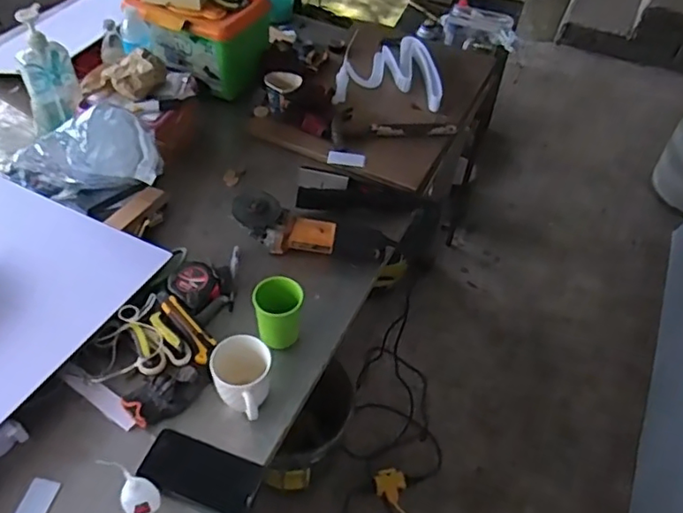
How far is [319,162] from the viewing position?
4.128 ft

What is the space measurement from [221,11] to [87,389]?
0.87 metres

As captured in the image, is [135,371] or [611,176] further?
[611,176]

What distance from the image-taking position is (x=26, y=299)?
36.46 inches

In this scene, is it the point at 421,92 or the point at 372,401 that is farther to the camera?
the point at 372,401

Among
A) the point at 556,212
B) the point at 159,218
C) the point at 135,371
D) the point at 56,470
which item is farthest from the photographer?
the point at 556,212

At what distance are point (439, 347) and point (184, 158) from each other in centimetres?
96.3

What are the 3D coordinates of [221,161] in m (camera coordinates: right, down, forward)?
(-0.267, -0.211, 1.295)

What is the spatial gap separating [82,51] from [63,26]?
17.0 centimetres

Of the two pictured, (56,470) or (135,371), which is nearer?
(56,470)

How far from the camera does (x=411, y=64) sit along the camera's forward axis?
144.2 centimetres

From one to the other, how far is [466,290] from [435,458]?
0.58 m

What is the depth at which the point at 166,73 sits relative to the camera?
120.6 cm

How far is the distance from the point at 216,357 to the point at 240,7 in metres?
0.86

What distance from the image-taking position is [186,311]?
953 millimetres

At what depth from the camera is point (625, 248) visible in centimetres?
207.4

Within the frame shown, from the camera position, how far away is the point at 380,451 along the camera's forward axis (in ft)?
5.26

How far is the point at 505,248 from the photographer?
82.43 inches

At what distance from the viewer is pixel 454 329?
1806mm

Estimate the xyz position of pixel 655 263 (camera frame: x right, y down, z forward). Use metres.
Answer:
(1.108, 0.024, 2.036)

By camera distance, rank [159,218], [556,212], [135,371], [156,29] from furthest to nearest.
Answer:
[556,212], [156,29], [159,218], [135,371]

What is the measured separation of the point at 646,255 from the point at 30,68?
196.3 centimetres

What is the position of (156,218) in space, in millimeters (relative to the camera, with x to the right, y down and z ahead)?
(-349, -71, 1102)
